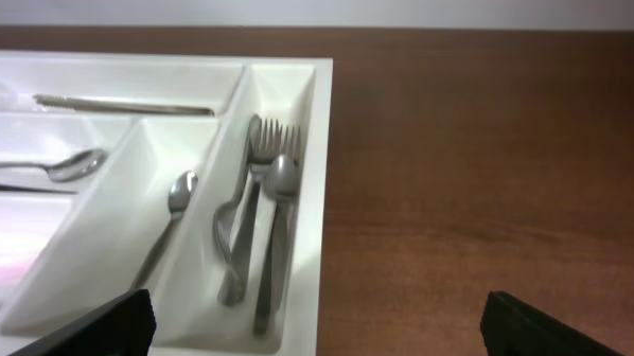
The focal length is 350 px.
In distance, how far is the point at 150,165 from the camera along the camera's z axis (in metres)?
0.326

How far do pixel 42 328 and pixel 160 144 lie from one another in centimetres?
17.7

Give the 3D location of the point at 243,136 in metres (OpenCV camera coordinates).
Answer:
(-0.073, -0.042, 0.343)

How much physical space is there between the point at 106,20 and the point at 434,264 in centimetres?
64.8

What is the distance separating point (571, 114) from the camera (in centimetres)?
40.1

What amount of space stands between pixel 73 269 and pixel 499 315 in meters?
0.258

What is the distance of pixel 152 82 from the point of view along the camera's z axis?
1.302 feet

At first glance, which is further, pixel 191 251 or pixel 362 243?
pixel 362 243

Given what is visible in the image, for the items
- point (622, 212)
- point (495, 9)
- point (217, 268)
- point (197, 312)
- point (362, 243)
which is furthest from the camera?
point (495, 9)

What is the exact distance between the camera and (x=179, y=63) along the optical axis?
0.385m

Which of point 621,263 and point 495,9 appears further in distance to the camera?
point 495,9

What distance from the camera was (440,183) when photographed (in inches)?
12.75

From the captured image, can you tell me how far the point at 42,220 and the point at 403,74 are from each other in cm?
42.3

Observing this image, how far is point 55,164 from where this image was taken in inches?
13.21

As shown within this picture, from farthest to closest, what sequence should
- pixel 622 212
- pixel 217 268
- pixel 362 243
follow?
pixel 622 212, pixel 362 243, pixel 217 268

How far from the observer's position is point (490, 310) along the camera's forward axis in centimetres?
9.1

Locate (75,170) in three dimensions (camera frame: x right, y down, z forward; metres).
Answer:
(-0.231, -0.008, 0.325)

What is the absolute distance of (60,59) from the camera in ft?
1.272

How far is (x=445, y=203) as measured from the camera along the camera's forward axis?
0.307 metres

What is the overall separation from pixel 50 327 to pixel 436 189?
30.9cm

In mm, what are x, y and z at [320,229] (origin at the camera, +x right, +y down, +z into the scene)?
(3, 34, 229)

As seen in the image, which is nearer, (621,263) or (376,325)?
(376,325)

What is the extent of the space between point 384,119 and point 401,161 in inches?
2.84
